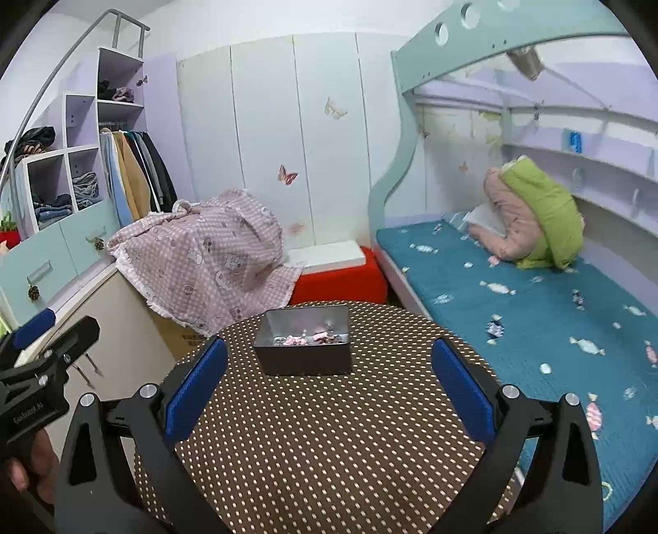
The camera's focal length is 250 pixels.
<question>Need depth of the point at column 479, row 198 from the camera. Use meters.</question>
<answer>Around 1.64 meters</answer>
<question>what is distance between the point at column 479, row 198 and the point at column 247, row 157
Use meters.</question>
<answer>Around 1.67 meters</answer>
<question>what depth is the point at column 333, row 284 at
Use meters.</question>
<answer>Around 1.43 meters</answer>
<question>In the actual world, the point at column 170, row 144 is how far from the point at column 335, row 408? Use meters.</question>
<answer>Around 1.65 meters</answer>
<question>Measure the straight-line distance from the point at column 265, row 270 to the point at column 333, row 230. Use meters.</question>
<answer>Around 0.56 meters</answer>
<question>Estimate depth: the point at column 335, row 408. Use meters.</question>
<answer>Around 0.31 meters</answer>
